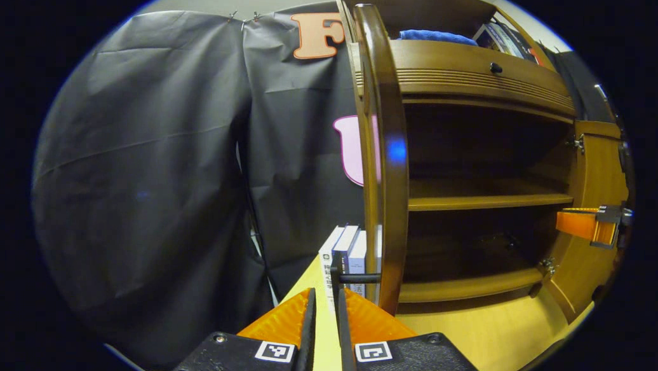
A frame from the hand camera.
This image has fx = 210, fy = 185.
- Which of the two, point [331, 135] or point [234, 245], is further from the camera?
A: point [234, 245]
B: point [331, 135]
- B
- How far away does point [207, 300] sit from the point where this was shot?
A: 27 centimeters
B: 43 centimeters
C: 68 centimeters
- B
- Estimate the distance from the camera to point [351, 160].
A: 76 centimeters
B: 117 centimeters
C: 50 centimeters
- A
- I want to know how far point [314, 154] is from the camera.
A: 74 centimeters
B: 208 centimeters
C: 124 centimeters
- A
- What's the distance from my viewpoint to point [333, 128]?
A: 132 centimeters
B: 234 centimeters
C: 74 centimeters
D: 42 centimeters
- C
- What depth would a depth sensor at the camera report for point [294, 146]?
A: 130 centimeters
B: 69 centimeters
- B
